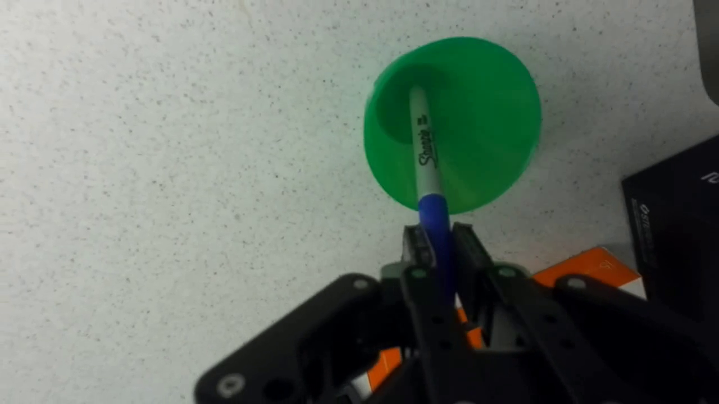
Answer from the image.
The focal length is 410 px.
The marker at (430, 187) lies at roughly 17.5 cm from the camera.
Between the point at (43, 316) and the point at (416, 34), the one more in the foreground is the point at (416, 34).
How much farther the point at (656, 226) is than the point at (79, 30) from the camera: 5.3 cm.
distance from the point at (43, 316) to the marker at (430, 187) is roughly 27.5 cm
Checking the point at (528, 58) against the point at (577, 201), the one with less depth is the point at (528, 58).
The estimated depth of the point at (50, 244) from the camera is 25.8 cm.
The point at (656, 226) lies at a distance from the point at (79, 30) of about 35.8 cm.
